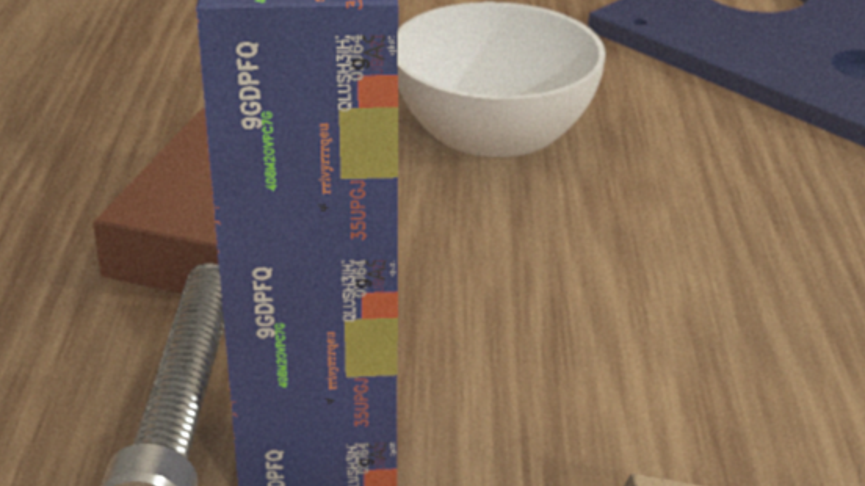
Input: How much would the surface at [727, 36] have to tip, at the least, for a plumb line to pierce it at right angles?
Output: 0°
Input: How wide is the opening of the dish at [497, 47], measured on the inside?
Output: 82 millimetres
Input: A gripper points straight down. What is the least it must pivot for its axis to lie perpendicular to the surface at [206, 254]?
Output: 90°
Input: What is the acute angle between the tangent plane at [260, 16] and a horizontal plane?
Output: 89°
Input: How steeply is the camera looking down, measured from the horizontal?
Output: 35°
